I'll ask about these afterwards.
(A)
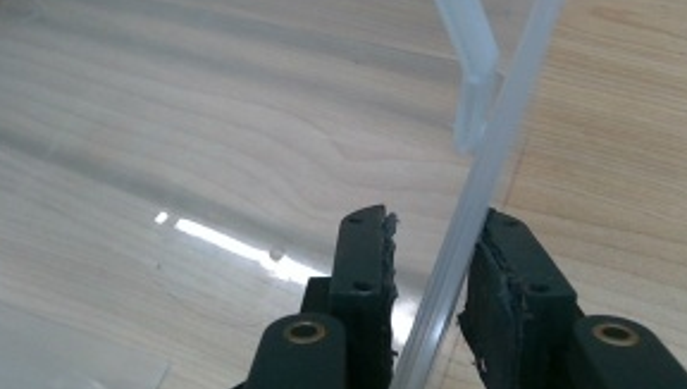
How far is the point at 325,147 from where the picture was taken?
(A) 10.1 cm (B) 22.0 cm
(B)
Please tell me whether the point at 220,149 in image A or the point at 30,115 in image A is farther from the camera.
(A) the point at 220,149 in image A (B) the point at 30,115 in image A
(B)
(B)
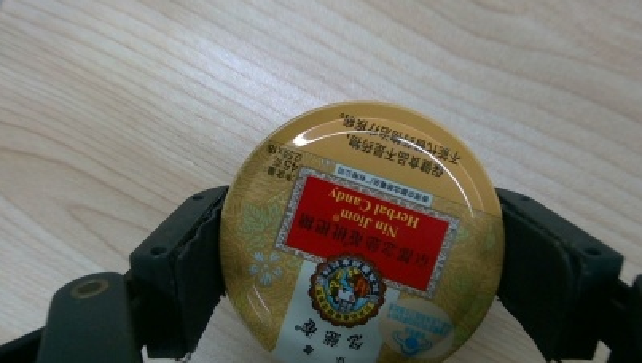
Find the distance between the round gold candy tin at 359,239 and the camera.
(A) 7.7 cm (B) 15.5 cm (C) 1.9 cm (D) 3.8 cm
(A)
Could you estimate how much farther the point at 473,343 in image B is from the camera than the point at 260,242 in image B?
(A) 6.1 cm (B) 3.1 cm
(B)
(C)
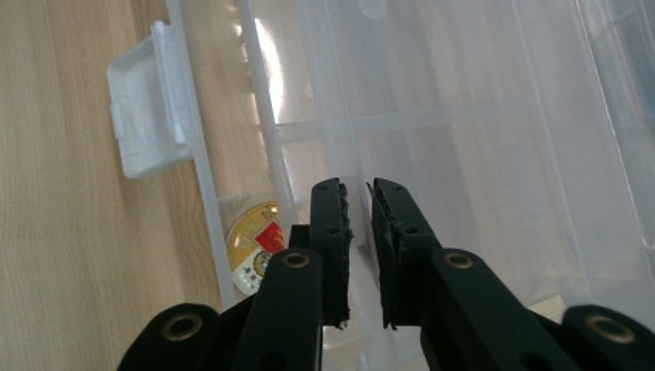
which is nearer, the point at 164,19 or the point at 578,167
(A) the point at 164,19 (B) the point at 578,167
(B)
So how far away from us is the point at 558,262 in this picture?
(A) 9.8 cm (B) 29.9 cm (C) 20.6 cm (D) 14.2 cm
(C)
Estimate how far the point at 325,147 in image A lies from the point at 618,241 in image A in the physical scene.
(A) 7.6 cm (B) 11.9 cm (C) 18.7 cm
(B)
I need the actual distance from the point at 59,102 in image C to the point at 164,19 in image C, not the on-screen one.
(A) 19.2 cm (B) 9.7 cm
(B)
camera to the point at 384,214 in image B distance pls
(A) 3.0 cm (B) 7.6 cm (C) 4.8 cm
(B)
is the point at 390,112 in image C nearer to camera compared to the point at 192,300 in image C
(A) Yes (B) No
(A)
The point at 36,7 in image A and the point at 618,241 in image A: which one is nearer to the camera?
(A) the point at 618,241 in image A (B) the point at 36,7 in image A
(A)
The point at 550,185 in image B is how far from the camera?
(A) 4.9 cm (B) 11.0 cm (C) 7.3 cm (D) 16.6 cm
(B)
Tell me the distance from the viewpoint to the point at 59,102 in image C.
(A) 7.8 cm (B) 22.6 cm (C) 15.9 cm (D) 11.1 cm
(B)
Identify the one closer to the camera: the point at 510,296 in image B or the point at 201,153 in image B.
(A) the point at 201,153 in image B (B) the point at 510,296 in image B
(B)
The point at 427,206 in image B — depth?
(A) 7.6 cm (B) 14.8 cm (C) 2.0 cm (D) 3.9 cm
(A)
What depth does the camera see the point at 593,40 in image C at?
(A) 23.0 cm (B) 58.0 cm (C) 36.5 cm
(A)
